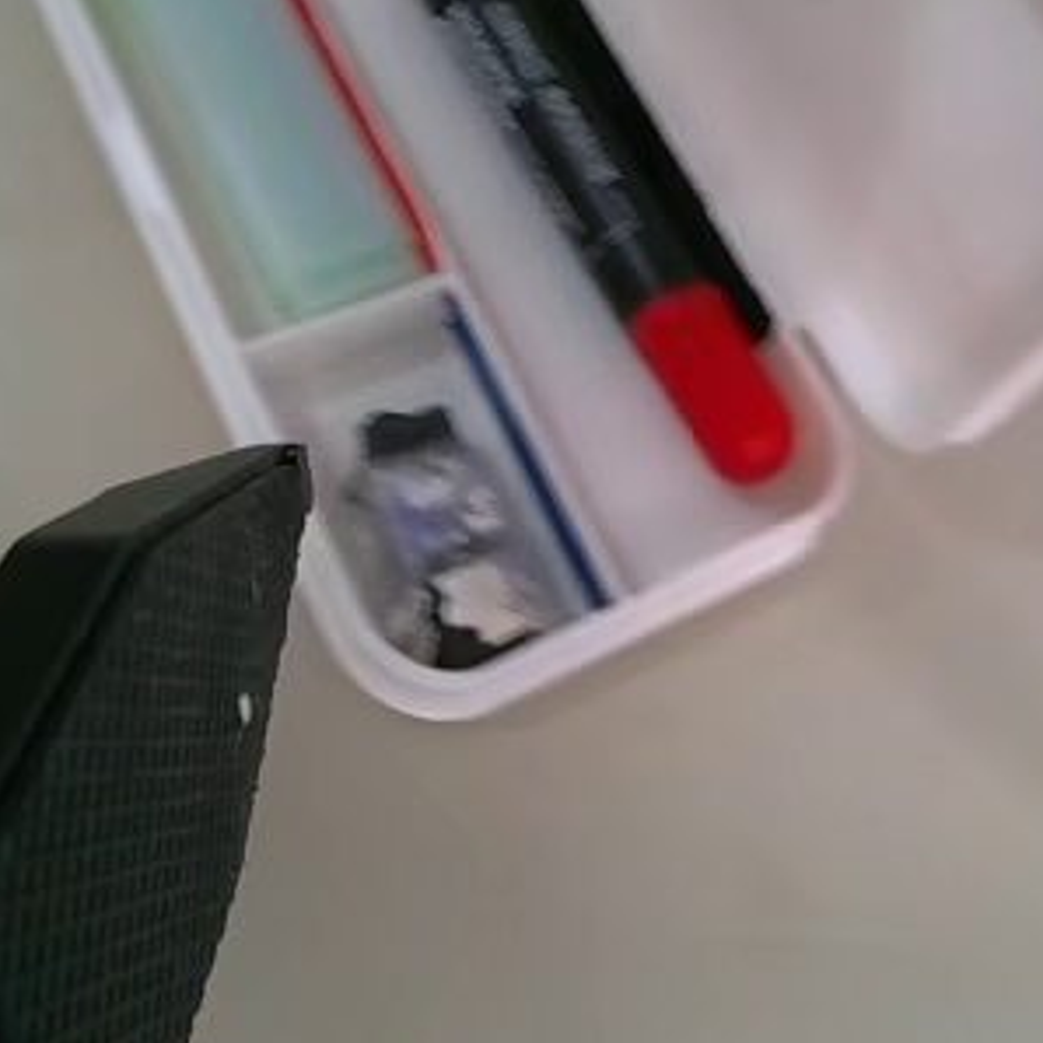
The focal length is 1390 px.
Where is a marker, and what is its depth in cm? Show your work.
Position in the image: (673, 313)
Endpoints: (550, 213), (624, 166)
Size in the image = √((624 − 550)² + (213 − 166)²) = 88 px
Actual size ≈ 1.6 cm
Distance from the camera = focal length × actual size / size in the image = 1390 × 1.6 / 88 = 25.3 cm
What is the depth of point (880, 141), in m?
0.220
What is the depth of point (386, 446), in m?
0.233
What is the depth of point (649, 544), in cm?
24.2
